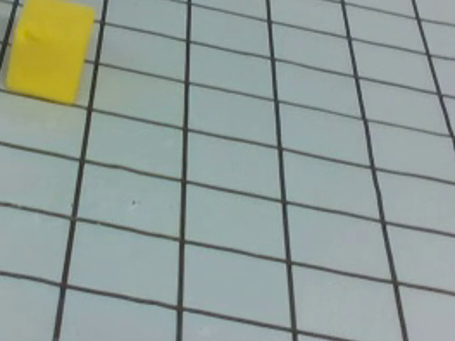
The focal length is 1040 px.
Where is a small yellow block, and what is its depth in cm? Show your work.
Location: (50, 45)
Endpoints: (12, 40), (84, 56)
Span in pixels = sqrt((84 - 12)**2 + (56 - 40)**2) = 74 px
Actual span ~ 4.0 cm
Distance from the camera = focal length * actual span / span in pixels = 1040 * 4.0 / 74 = 56.2 cm
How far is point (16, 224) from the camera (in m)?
0.51
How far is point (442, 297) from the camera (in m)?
0.54
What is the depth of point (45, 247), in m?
0.50
